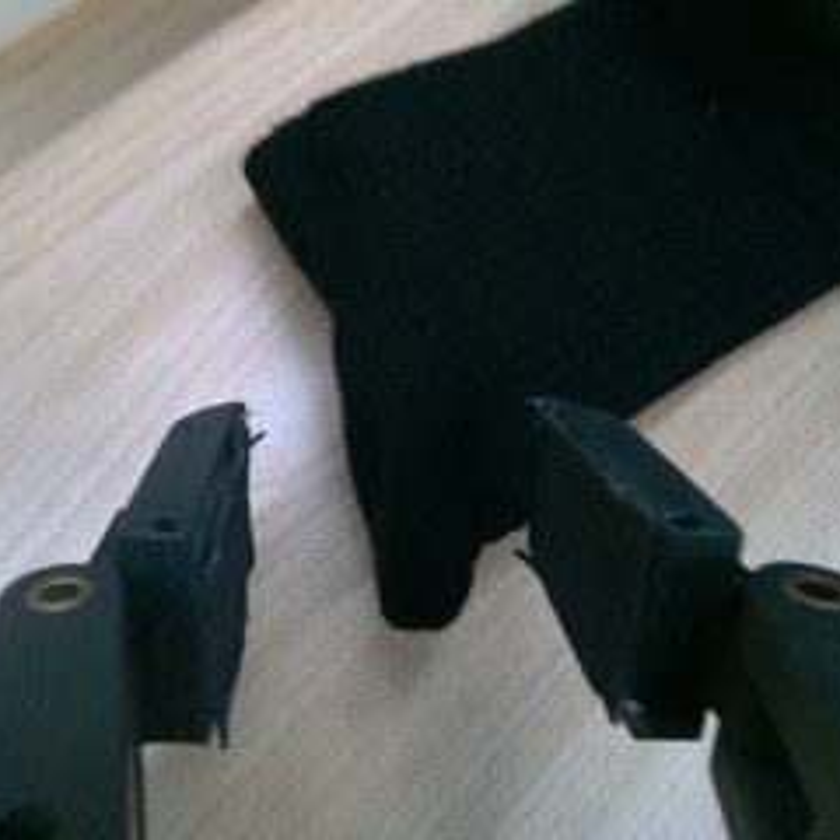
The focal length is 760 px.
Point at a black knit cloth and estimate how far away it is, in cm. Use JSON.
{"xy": [568, 201], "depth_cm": 15.2}
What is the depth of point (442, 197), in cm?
14.6
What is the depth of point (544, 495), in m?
0.095
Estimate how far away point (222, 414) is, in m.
0.102
